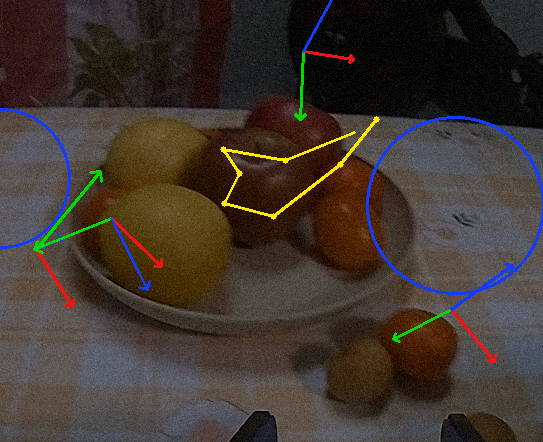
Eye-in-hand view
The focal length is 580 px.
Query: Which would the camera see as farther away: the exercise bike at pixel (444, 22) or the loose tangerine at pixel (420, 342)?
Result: the exercise bike
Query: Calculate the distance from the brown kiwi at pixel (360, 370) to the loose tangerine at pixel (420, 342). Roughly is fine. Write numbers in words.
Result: thirty millimetres
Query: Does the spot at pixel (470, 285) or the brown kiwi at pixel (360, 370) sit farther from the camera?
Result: the spot at pixel (470, 285)
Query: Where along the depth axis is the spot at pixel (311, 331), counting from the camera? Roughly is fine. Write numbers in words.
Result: two hundred seventy-nine millimetres
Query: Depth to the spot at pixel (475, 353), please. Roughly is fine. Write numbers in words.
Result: two hundred seventy-two millimetres
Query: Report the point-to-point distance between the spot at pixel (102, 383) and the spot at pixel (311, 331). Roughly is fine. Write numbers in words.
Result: one hundred four millimetres
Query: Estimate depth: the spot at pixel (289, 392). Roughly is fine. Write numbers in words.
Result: two hundred forty-seven millimetres
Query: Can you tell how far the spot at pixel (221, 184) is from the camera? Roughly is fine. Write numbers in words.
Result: two hundred ninety-six millimetres
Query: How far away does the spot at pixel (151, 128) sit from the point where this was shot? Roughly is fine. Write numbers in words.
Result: three hundred twenty-seven millimetres
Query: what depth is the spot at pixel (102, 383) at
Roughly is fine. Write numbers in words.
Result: two hundred forty-three millimetres
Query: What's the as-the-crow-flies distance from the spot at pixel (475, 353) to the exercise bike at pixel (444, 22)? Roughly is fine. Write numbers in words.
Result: one thousand one hundred seventy millimetres
